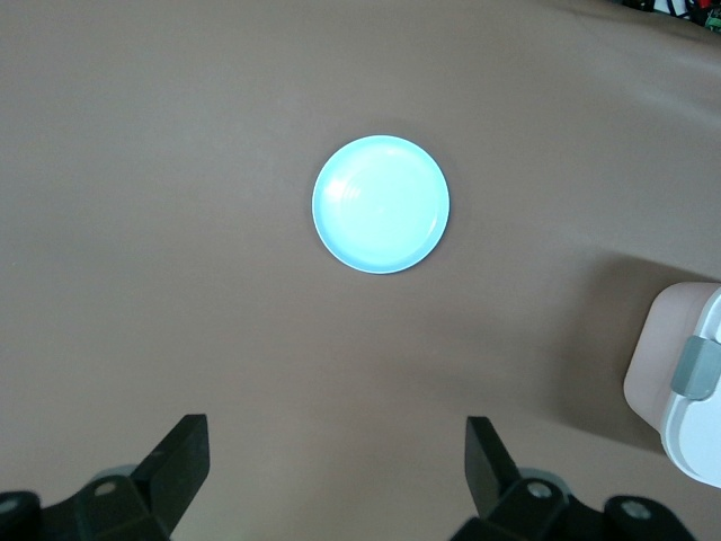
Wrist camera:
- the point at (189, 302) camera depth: 63.5 centimeters
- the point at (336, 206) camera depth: 60.7 centimeters
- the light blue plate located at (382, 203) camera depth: 60.5 centimeters
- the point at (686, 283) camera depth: 56.6 centimeters
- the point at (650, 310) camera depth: 59.3 centimeters
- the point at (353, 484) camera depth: 64.9 centimeters
